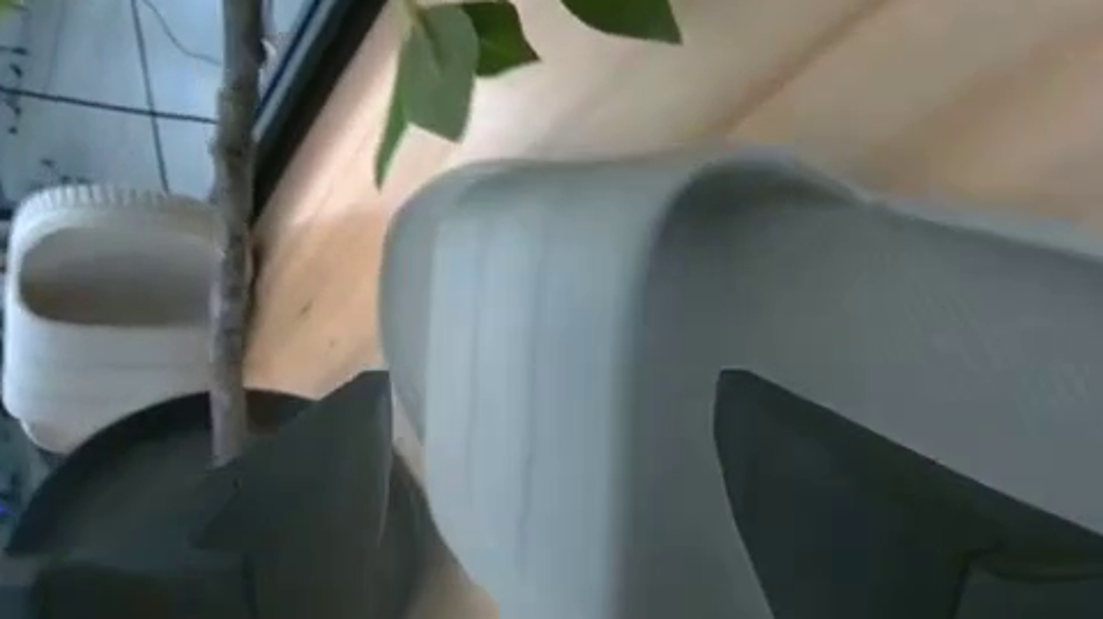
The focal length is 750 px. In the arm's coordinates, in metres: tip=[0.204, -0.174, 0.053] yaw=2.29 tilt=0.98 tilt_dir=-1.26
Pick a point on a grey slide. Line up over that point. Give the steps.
Grey slide: pixel (977, 364)
Spot straight below the gripper: (595, 391)
Error right in the picture ≈ 0.027 m
Error up in the picture ≈ 0.003 m
Picture right, in the arm's axes = (cos(yaw), sin(yaw)) = (cos(2.29), sin(2.29)) = (-0.659, 0.752)
Picture up, in the arm's axes = (-sin(yaw), cos(yaw)) = (-0.752, -0.659)
Move = error right × picture right + error up × picture up = 0.027 × (-0.659, 0.752) + 0.003 × (-0.752, -0.659) = (-0.020, 0.018) m
New position = tip + move = (0.204, -0.174) + (-0.020, 0.018) = (0.184, -0.156) m
Length of the move = √((-0.020)² + 0.018²) = 0.027 m
Already lined up (within 0.02 m)? 0.027 ≥ 0.02, so no
